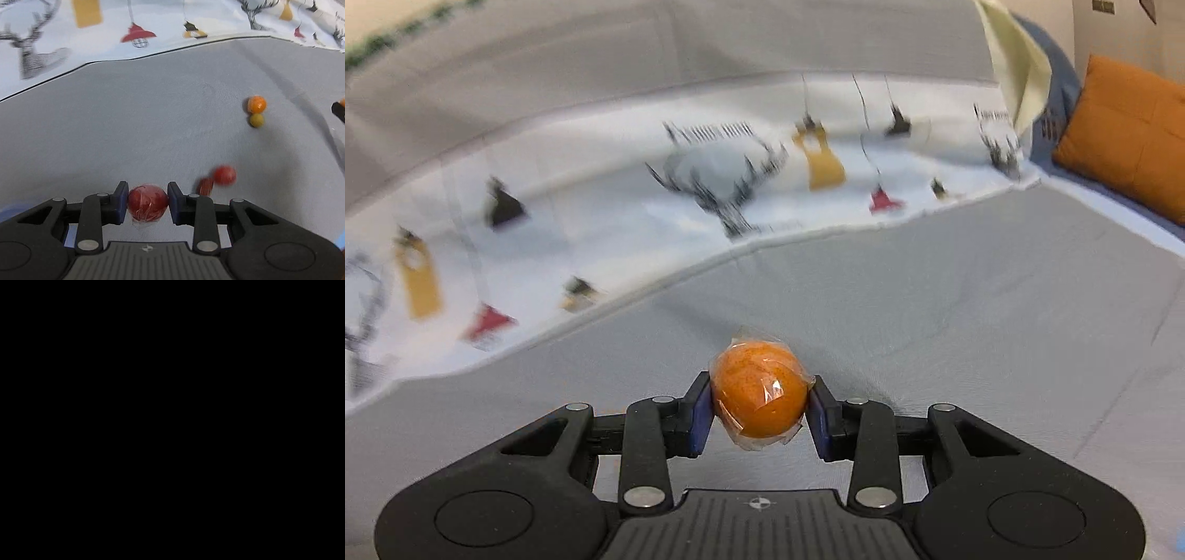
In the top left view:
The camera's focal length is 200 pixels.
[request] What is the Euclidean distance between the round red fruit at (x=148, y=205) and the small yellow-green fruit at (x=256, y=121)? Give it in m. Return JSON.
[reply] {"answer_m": 0.29}
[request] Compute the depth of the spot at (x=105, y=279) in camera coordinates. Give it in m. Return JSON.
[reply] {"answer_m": 0.04}
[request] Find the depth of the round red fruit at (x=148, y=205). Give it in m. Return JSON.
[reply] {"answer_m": 0.12}
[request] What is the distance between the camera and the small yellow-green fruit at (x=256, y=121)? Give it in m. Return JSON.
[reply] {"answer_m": 0.34}
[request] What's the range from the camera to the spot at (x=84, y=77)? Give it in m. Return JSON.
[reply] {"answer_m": 0.34}
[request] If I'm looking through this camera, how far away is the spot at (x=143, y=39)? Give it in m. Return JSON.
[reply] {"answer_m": 0.40}
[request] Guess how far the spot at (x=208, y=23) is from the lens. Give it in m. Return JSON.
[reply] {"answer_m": 0.45}
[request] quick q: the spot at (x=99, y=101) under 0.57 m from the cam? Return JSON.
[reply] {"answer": true}
